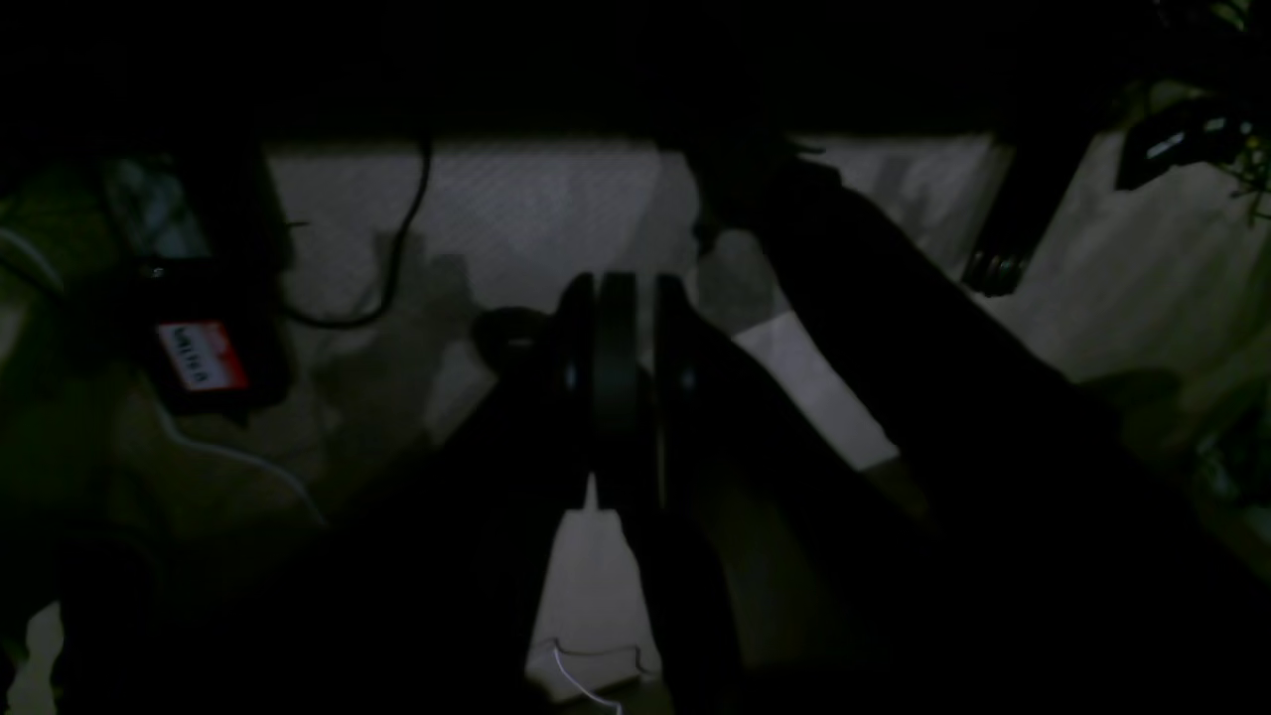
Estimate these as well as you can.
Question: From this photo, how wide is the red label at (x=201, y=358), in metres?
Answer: The red label at (x=201, y=358) is approximately 0.044 metres in width.

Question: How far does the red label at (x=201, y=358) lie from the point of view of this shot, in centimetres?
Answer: The red label at (x=201, y=358) lies at roughly 38.1 centimetres from the camera.

